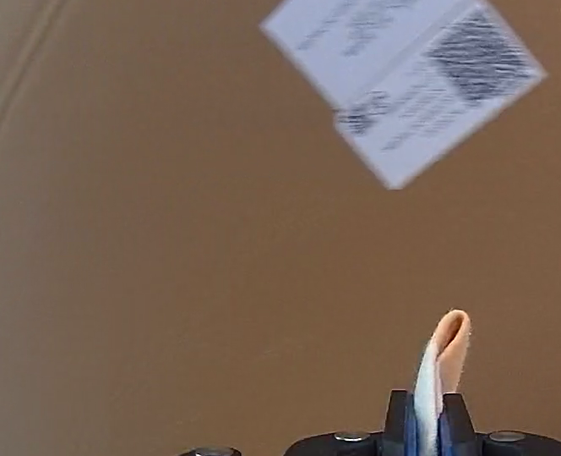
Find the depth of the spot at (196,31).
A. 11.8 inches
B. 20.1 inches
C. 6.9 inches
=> A. 11.8 inches
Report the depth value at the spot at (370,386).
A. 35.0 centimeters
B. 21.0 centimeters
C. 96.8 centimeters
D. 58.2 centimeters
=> A. 35.0 centimeters
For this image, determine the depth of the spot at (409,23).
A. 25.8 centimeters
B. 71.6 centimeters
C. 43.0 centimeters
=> A. 25.8 centimeters
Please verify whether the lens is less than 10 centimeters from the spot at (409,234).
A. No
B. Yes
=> A. No
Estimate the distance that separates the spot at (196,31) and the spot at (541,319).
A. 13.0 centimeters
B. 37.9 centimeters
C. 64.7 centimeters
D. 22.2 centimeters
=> D. 22.2 centimeters
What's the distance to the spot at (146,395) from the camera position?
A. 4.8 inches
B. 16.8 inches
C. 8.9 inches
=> B. 16.8 inches
